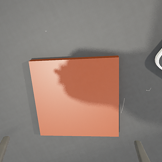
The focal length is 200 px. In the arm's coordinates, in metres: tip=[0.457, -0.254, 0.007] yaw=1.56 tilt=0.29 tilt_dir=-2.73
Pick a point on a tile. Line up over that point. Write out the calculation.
Tile: pixel (76, 95)
Spot straight below the gripper: (82, 89)
Error right in the picture ≈ -0.006 m
Error up in the picture ≈ -0.008 m
Picture right, in the arm's axes = (cos(yaw), sin(yaw)) = (cos(1.56), sin(1.56)) = (0.011, 1.000)
Picture up, in the arm's axes = (-sin(yaw), cos(yaw)) = (-1.000, 0.011)
Move = error right × picture right + error up × picture up = -0.006 × (0.011, 1.000) + (-0.008) × (-1.000, 0.011) = (0.008, -0.006) m
New position = tip + move = (0.457, -0.254) + (0.008, -0.006) = (0.465, -0.260) m
Distance to move = √(0.008² + (-0.006)²) = 0.010 m
Lined up to begin with (within 0.02 m)? 0.010 < 0.02, so yes
